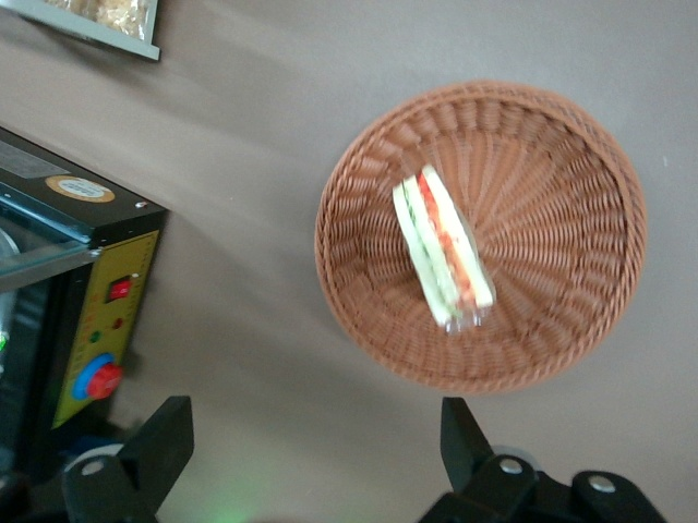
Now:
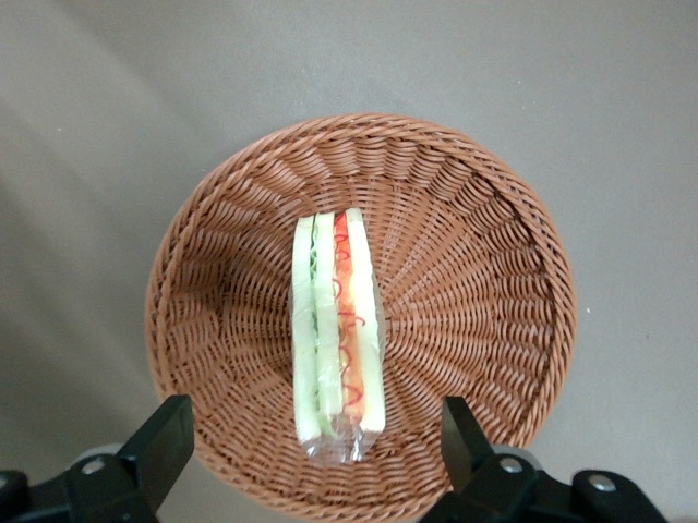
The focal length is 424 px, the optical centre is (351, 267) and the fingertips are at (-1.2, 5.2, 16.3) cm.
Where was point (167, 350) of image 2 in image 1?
[344, 307]
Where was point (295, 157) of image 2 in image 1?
[372, 151]
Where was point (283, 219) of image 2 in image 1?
[383, 194]
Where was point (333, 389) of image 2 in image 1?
[450, 287]
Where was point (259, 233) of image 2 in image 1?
[371, 210]
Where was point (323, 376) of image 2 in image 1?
[440, 282]
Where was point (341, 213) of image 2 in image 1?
[420, 173]
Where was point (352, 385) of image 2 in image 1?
[461, 281]
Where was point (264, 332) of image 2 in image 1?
[401, 276]
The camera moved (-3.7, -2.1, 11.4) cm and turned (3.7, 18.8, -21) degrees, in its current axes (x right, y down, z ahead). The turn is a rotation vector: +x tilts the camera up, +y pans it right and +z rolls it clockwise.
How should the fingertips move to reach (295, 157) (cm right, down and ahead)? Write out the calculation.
In image 1: (372, 151)
Lens distortion: small
Corrected for the turn = (372, 151) rotated by (-3.7, -18.8, 21) degrees = (270, 167)
Shift in x = 270 - 295 = -25 px
Pixels from centre = 270 - 351 = -81 px
Depth = (focal length · move right - pixels from centre · move ahead) / shift = (424 · (-3.7) - (-81) · 11.4) / (-25) = (-1568.8 - (-923.4)) / (-25) = -645.4 / (-25) = 25.8 cm
Right of the camera = (x - centre x) · depth / focal length = (295 - 351) · 25.8 / 424 = -3.4 cm
Down from the camera = (y - centre y) · depth / focal length = (157 - 267) · 25.8 / 424 = -6.7 cm
Offset = (right, down, depth) - fingertips = (-3.4, -6.7, 25.8) - (-1.2, 5.2, 16.3) = (-2.2, -11.9, 9.5) cm
Between the fingers? no
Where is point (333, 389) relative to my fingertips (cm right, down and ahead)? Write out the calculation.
In image 1: (450, 287)
Lens distortion: small
Corrected for the turn = (450, 287) rotated by (-3.7, -18.8, 21) degrees = (294, 322)
Shift in y = 322 - 389 = -67 px
Pixels from centre = 322 - 267 = 55 px
Depth = (focal length · move down - pixels from centre · move ahead) / shift = (424 · (-2.1) - 55 · 11.4) / (-67) = (-890.4 - 627) / (-67) = -1517.4 / (-67) = 22.6 cm
Right of the camera = (x - centre x) · depth / focal length = (333 - 351) · 22.6 / 424 = -1.0 cm
Down from the camera = (y - centre y) · depth / focal length = (389 - 267) · 22.6 / 424 = 6.5 cm
Offset = (right, down, depth) - fingertips = (-1.0, 6.5, 22.6) - (-1.2, 5.2, 16.3) = (0.2, 1.3, 6.3) cm
Between the fingers? no
